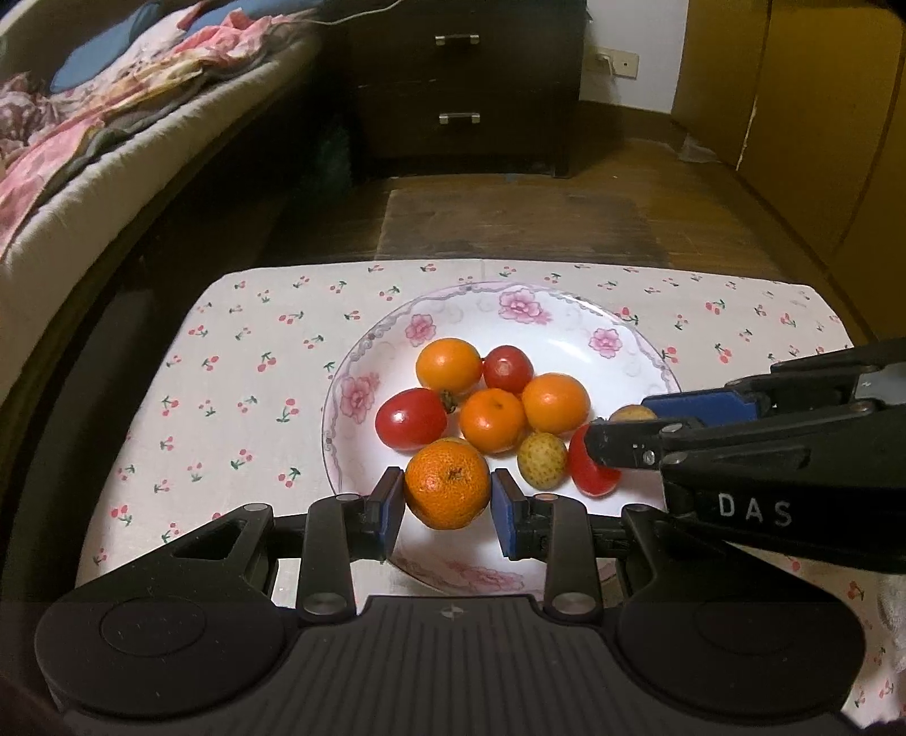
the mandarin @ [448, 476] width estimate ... 3 centimeters.
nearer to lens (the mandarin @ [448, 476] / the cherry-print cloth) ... The mandarin.
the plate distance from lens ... 25 centimeters.
